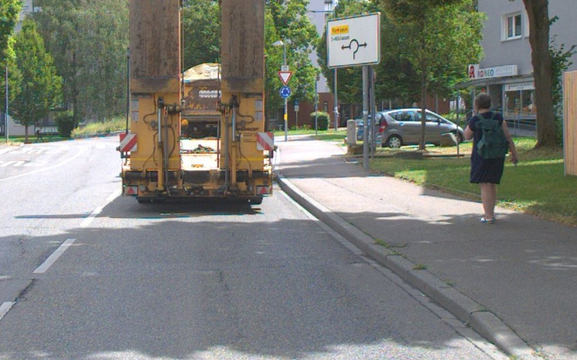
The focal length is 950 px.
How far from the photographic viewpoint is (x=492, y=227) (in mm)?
12650

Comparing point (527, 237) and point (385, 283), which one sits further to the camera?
point (527, 237)

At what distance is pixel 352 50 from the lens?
25.2 m

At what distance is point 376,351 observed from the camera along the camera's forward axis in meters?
6.56

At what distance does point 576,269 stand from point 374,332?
2986mm

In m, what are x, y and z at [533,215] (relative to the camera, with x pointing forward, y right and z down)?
(13.80, 3.43, 0.47)

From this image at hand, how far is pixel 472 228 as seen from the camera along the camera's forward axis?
1254 cm

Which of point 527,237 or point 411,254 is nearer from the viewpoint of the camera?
point 411,254

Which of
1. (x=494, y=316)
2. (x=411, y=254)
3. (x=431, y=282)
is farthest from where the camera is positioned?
(x=411, y=254)

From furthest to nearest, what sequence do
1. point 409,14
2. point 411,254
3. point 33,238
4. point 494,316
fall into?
point 409,14 > point 33,238 > point 411,254 > point 494,316

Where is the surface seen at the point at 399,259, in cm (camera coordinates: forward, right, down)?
(1018, 115, 79)

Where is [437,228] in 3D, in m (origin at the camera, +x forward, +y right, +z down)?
(12.74, 1.94, 0.60)

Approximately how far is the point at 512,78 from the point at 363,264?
3955 centimetres

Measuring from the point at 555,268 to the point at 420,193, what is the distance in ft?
28.9

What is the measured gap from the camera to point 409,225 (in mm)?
13147

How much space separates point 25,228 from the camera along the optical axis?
527 inches

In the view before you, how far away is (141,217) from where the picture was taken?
15.1m

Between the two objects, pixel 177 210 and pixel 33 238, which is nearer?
pixel 33 238

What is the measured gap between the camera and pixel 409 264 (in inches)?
386

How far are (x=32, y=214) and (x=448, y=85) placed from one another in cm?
4083

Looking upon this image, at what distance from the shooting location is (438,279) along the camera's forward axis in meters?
8.90

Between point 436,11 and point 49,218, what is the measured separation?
71.4ft

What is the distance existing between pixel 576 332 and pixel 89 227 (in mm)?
8426
